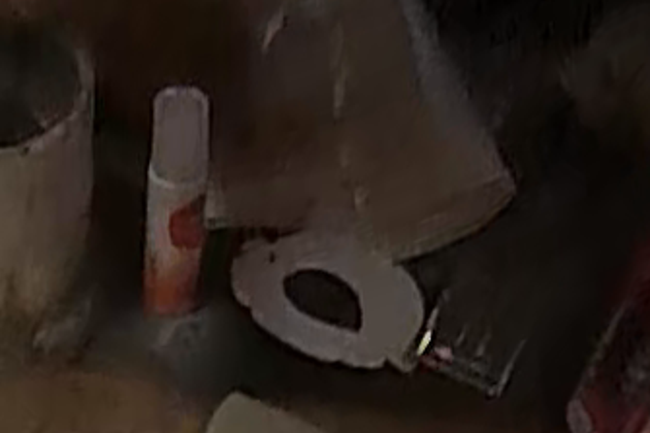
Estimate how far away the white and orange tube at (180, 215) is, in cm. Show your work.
Edge pixels: (182, 86), (170, 317)
Actual span ≈ 7.7 cm
Span in the image = √((182 - 170)² + (317 - 86)²) = 231 px
Focal length ≈ 1370 px
Depth = focal length · actual span / span in the image = 1370 · 7.7 / 231 = 45.7 cm
